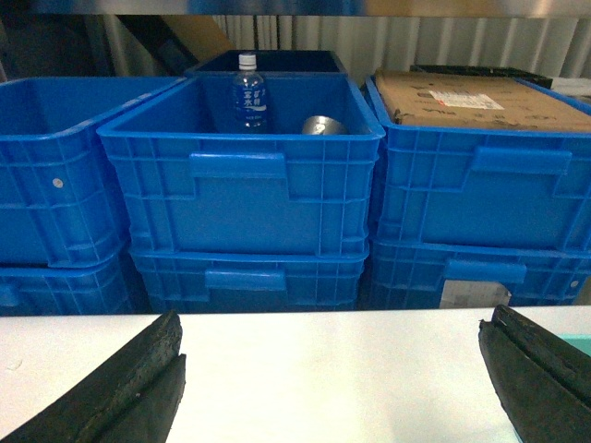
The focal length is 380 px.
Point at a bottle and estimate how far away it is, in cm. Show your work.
Location: (249, 91)
Opposite edges: (233, 94), (266, 93)
Span in the image = sqrt((266 - 233)^2 + (94 - 93)^2) = 33 px
Actual span: about 6.0 cm
Depth = focal length * actual span / span in the image = 380 * 6.0 / 33 = 69.1 cm
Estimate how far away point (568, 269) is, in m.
0.50
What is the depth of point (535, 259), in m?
0.49
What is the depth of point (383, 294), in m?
0.55
